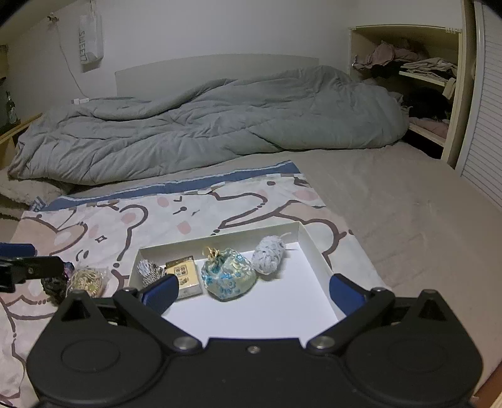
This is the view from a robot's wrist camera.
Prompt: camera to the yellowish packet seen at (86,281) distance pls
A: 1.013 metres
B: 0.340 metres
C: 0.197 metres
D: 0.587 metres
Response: B

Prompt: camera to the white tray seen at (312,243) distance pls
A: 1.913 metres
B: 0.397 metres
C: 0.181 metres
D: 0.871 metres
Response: B

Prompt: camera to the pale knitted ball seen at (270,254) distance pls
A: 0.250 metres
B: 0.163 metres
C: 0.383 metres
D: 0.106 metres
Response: C

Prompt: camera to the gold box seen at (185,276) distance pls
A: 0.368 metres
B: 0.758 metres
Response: A

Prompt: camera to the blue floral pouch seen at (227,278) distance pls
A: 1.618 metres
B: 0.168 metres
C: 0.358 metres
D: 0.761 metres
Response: C

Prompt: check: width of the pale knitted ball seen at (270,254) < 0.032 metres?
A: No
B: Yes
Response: A

